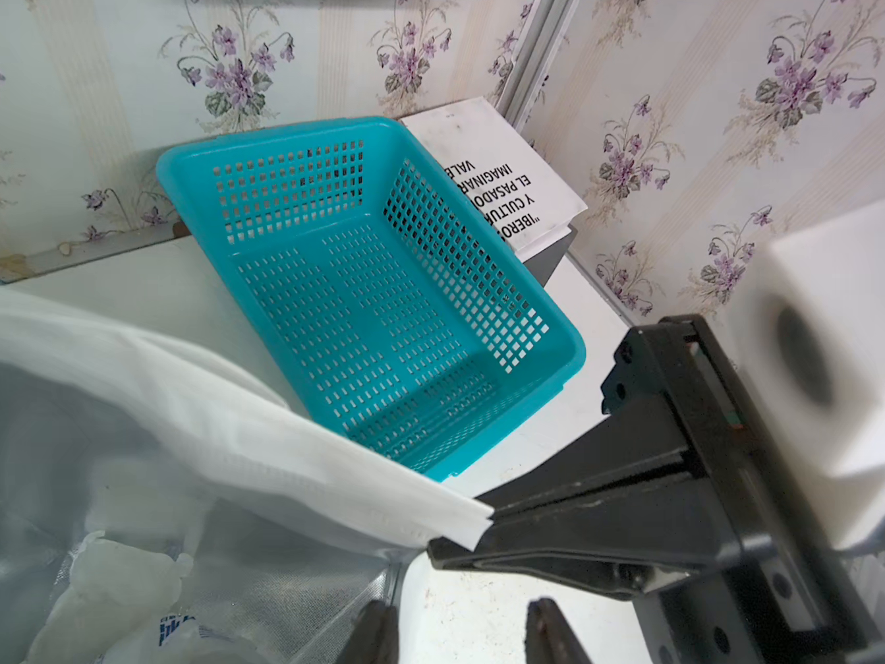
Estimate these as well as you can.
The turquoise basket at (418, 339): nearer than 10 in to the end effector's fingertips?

No

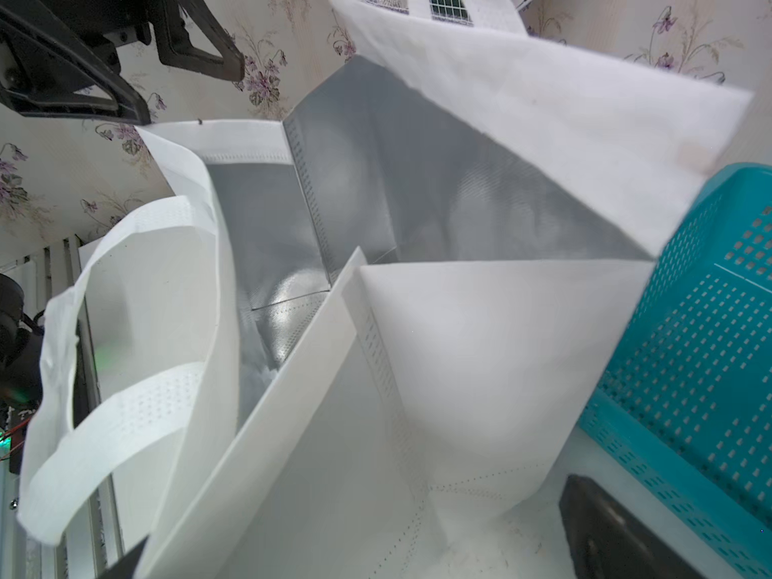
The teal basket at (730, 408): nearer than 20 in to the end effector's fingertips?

Yes

